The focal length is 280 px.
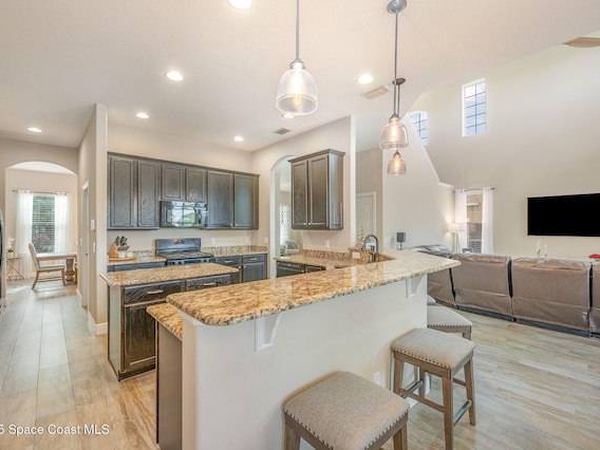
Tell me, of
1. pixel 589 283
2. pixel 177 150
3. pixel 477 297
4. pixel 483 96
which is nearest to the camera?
pixel 589 283

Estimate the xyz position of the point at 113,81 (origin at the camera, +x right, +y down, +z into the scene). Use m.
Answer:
(-2.04, -1.57, 3.06)

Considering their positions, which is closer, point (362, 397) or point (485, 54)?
point (362, 397)

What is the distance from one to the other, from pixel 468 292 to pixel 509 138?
544 cm

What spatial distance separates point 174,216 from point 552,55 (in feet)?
30.5

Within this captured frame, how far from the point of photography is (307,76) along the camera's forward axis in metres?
1.56

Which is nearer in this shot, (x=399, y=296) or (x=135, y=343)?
(x=399, y=296)

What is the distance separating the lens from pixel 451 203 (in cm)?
858

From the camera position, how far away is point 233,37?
2307 mm

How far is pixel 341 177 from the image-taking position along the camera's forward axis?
13.6ft

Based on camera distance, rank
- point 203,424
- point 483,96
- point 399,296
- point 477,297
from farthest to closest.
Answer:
point 483,96
point 477,297
point 399,296
point 203,424

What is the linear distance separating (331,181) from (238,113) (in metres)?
1.62

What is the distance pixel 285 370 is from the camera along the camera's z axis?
55.7 inches

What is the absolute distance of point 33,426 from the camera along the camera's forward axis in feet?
6.70

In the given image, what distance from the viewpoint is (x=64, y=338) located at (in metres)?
3.56

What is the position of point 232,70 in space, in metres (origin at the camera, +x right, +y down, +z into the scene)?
(-0.67, -1.56, 2.81)

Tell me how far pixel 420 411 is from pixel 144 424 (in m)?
2.09

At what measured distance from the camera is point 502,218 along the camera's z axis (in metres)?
7.56

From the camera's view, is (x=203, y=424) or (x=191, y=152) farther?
(x=191, y=152)

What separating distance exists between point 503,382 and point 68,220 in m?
10.2

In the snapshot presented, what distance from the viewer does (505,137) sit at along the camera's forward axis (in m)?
7.46

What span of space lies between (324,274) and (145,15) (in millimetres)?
2300

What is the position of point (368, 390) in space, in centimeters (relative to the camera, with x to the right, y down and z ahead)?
(33, 79, 132)
